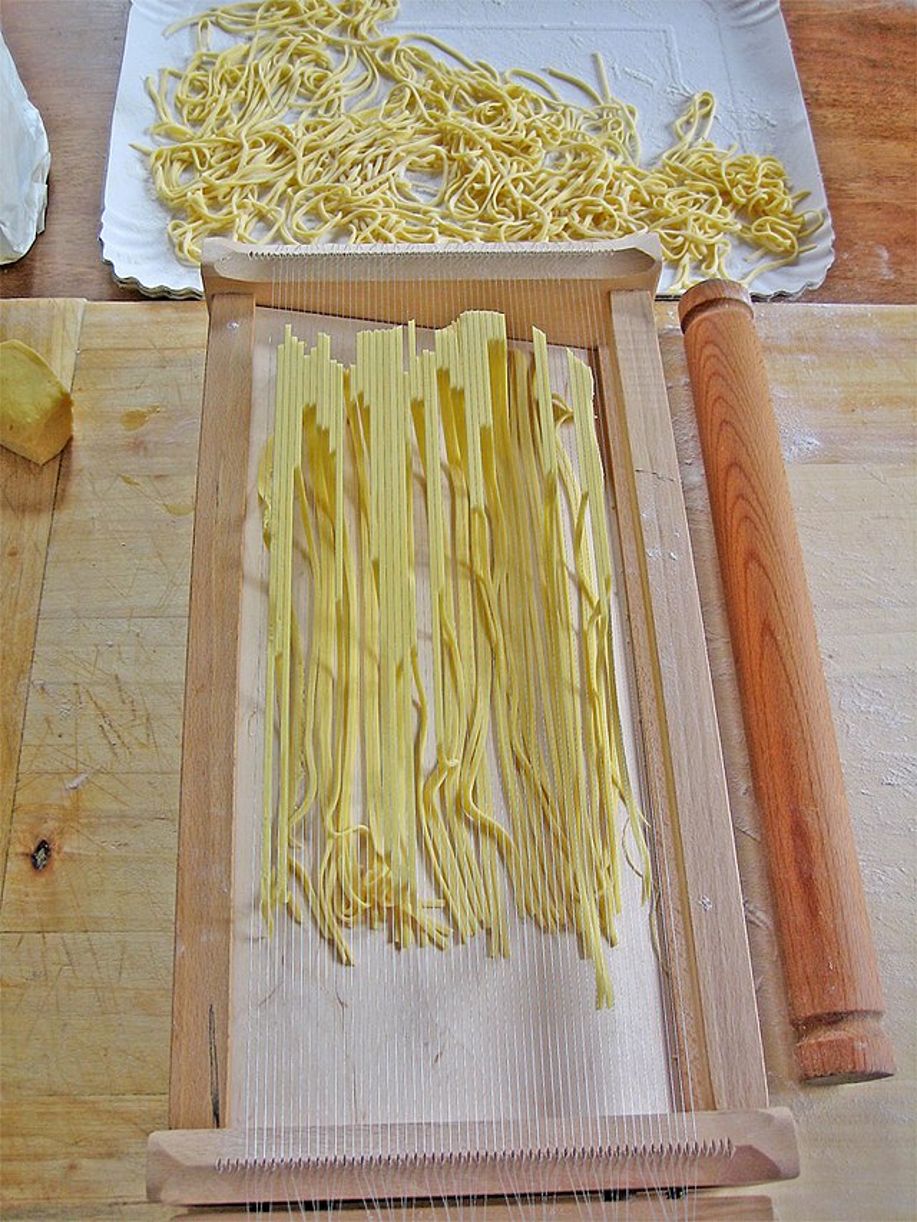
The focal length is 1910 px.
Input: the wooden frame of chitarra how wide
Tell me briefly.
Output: My estimate is 22.8 cm.
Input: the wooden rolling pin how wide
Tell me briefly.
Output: My estimate is 3.8 cm.
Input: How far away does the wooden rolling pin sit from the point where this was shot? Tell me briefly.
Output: The depth is 90.3 cm.
